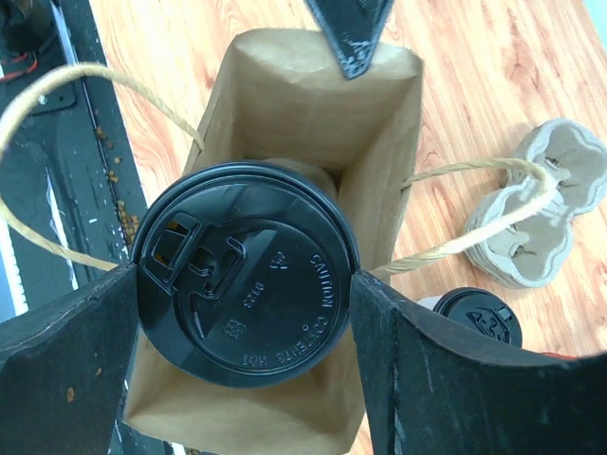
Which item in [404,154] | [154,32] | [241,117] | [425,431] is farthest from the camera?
[154,32]

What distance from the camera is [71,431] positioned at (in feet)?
0.291

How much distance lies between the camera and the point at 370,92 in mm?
257

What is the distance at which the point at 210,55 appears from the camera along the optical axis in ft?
1.654

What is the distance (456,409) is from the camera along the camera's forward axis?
0.219 ft

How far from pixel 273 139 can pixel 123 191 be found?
23.2 centimetres

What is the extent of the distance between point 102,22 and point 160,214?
469mm

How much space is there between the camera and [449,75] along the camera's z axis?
0.583 m

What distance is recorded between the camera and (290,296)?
5.64 inches

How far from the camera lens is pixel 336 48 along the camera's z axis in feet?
0.735

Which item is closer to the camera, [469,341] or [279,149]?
[469,341]

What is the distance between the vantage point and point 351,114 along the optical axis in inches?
11.39

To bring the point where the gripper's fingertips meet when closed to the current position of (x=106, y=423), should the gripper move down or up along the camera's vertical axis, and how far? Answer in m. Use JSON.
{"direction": "down", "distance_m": 0.039}

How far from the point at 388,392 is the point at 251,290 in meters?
0.059

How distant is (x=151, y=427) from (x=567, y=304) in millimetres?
564

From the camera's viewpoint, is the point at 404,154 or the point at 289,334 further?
the point at 404,154

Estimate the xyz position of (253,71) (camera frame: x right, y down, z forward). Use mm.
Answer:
(-30, -93, 240)

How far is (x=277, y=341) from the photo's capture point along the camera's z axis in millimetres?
145

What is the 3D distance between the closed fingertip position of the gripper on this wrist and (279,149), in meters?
0.233

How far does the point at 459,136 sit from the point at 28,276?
560mm

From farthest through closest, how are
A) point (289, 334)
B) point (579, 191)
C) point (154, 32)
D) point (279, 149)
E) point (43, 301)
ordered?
point (579, 191)
point (154, 32)
point (43, 301)
point (279, 149)
point (289, 334)

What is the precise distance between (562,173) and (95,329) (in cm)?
60.4

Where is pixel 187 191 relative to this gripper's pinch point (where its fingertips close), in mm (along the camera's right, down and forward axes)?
(-18, -29, -13)

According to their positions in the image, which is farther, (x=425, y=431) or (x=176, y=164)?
(x=176, y=164)

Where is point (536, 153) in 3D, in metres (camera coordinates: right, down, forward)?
(0.274, -0.088, 0.510)

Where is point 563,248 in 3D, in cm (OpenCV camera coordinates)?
(29.4, 2.4, 49.2)

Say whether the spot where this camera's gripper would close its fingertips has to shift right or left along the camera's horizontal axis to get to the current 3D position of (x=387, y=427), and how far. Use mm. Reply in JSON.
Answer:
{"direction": "right", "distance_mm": 42}
